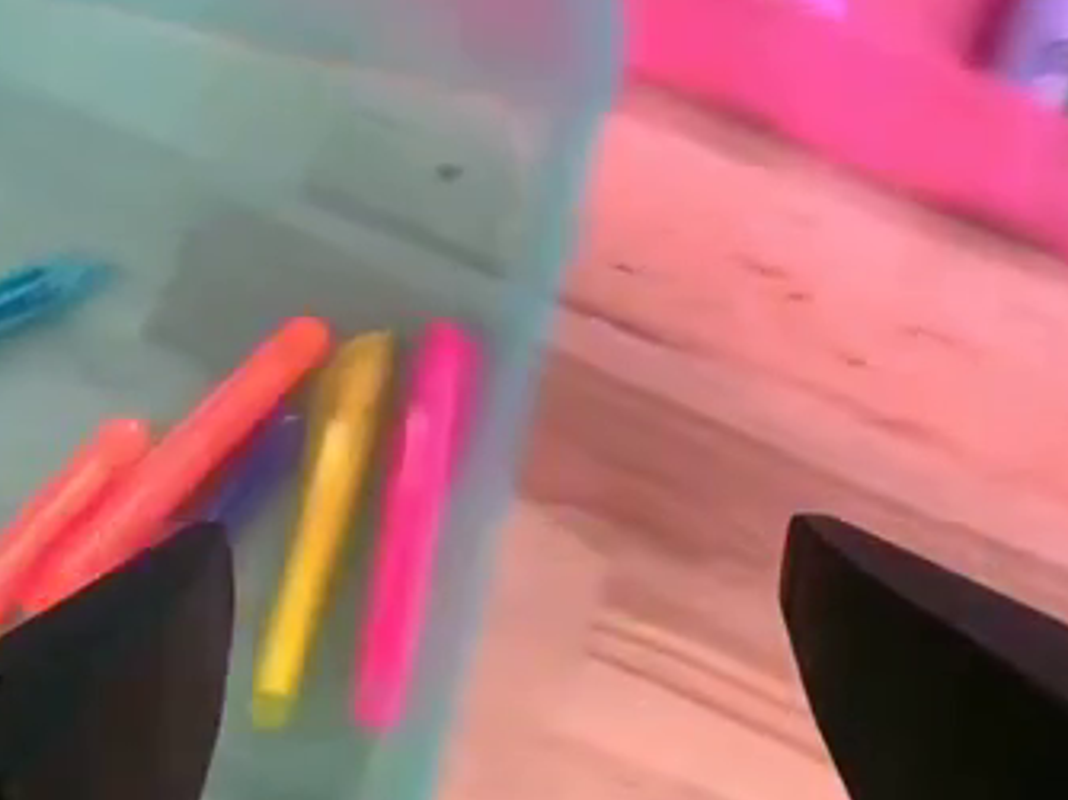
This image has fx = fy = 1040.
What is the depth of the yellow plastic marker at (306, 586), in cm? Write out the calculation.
Real size ≈ 8.7 cm
Endpoints: (275, 723), (363, 336)
Size in pixels = √((363 − 275)² + (723 − 336)²) = 397 px
Depth = focal length × real size / size in pixels = 1040 × 8.7 / 397 = 22.8 cm
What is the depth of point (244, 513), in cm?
23.0
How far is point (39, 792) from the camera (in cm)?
6.4
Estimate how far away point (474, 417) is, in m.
0.23
